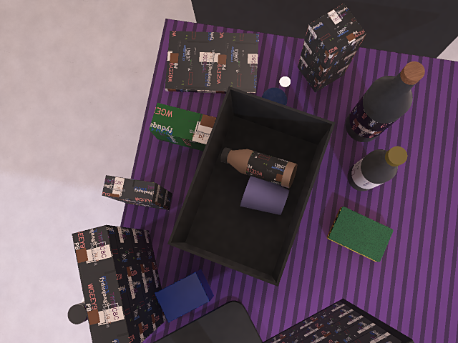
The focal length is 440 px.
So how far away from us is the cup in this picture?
86.2 centimetres

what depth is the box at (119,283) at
64.8 centimetres

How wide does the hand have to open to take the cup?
5.8 centimetres

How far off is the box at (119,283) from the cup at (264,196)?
33.4 centimetres

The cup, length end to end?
8.1 centimetres

